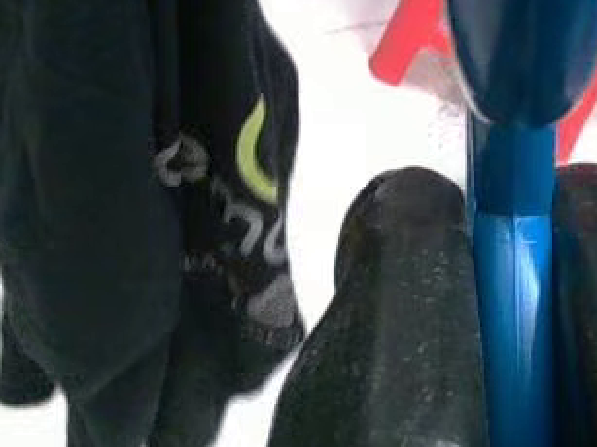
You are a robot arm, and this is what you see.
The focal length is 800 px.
Input: whats closer to the camera point (582, 171) or point (432, 409)
Output: Point (432, 409).
Input: Tell me how far it is between point (485, 131) and point (401, 325). No need to be exact. Spell it out.
Output: One inch.
Input: Give me the depth of point (508, 199). No need to be exact. Spell it out.
Output: Three inches.
Input: distance from camera to point (282, 420)? No need to be exact. Spell it out.
Output: Three inches.
Input: What depth does the camera see point (485, 131) at? No need to be exact. Spell it out.
Output: Three inches.
Input: is the camera less than 5.5 inches away from point (417, 317)
Output: Yep.
